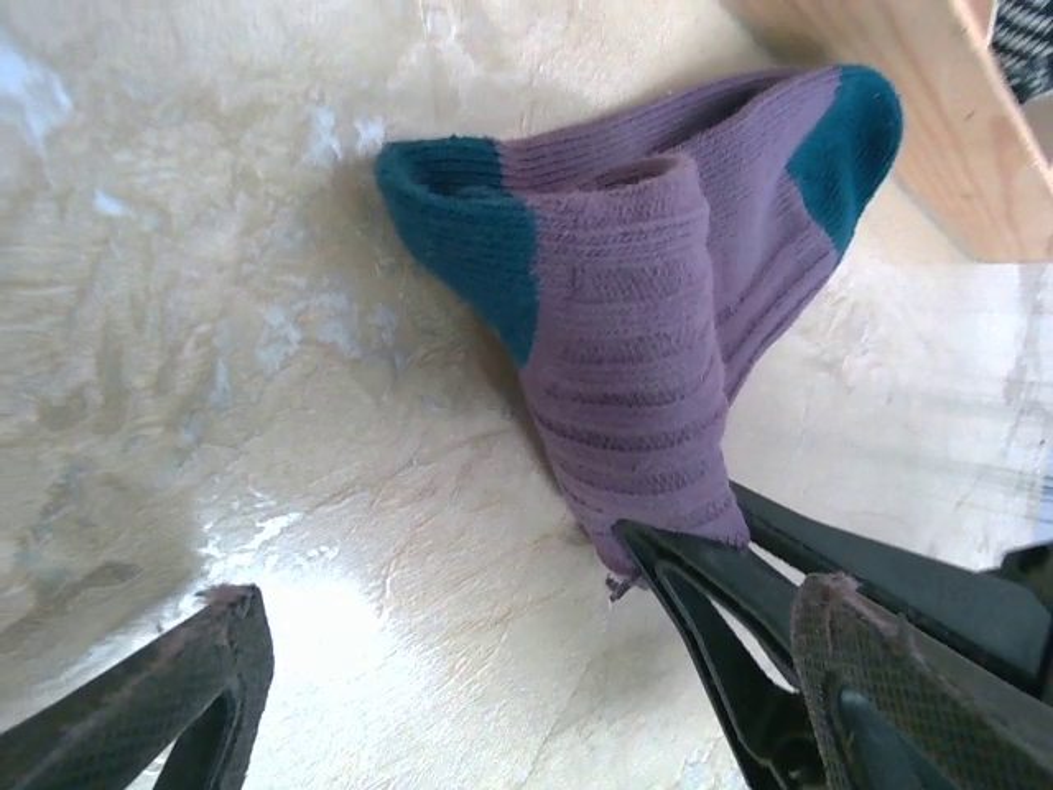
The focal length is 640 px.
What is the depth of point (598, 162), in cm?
14.2
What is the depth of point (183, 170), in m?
0.10
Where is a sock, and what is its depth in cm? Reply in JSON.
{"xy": [637, 247], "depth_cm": 10.1}
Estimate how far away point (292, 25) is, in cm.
10.4
